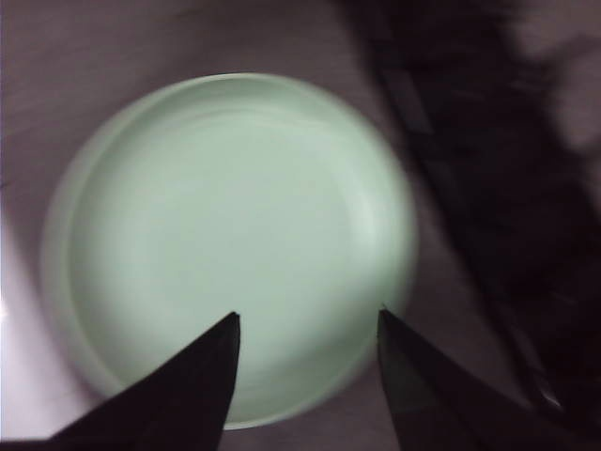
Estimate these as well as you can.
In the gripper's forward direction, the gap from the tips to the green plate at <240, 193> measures 16.3 cm.
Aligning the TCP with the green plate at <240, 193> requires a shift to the left.
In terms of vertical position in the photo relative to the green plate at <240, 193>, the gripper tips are further down.
